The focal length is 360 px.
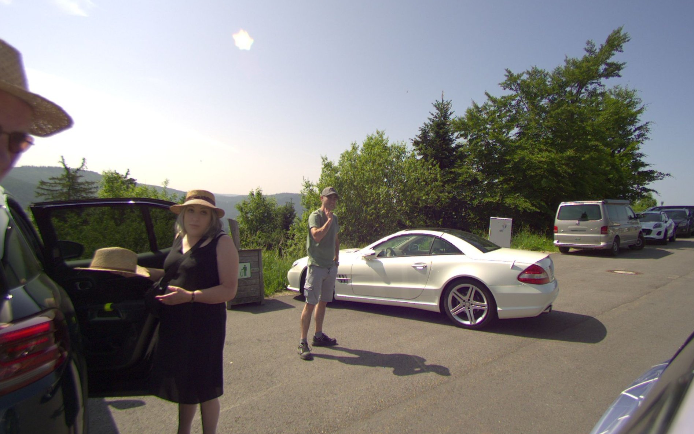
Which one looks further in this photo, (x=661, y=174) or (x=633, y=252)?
(x=661, y=174)

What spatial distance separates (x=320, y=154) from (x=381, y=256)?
514 inches

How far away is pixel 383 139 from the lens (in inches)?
745

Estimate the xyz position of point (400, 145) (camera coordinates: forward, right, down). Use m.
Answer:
(20.06, 2.96, -3.78)

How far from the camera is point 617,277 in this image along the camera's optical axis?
8788 mm

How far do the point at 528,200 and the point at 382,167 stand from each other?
7.33 metres

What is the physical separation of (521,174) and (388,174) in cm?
913

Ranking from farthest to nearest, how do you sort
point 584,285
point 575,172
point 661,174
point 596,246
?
point 661,174 → point 575,172 → point 596,246 → point 584,285

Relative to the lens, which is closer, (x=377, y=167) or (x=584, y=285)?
(x=584, y=285)

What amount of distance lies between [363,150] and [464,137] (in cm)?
615

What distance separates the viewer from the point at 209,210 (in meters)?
2.06

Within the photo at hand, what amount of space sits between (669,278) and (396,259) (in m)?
7.42

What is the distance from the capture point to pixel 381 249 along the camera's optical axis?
612 centimetres

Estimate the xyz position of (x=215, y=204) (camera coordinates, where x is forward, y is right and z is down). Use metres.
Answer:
(2.18, -0.79, -0.07)

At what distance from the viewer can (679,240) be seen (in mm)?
18412

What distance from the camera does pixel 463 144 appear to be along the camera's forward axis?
2150 cm

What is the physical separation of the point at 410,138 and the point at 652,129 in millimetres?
15621

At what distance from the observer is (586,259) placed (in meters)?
11.8

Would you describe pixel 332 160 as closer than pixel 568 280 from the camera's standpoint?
No

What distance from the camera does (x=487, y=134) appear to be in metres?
19.1

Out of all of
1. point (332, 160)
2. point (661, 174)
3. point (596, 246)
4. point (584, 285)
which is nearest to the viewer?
point (584, 285)

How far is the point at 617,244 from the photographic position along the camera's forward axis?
43.1ft

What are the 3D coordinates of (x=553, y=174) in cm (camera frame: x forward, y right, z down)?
(1782, 1005, -197)
